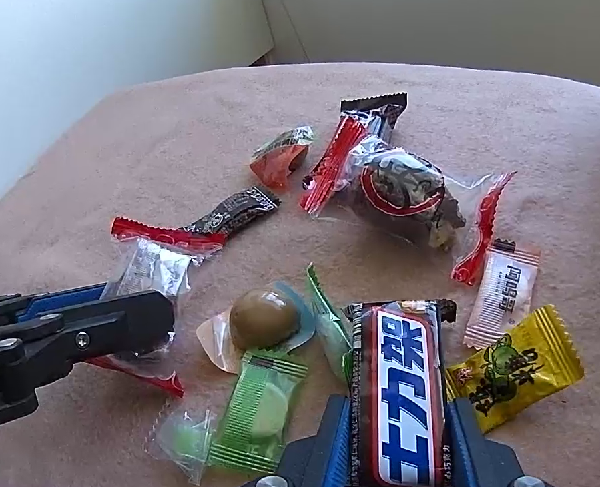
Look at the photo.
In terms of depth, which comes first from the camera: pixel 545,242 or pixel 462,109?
I'd say pixel 545,242.

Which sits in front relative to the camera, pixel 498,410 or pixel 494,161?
pixel 498,410

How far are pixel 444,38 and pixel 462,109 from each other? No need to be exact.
That's roughly 48 centimeters.

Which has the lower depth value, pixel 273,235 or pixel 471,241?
Pixel 471,241 sits closer.

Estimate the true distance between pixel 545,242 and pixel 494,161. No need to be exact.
Just about 6 centimeters.

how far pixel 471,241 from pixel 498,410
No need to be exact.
About 7 centimeters, straight-line.

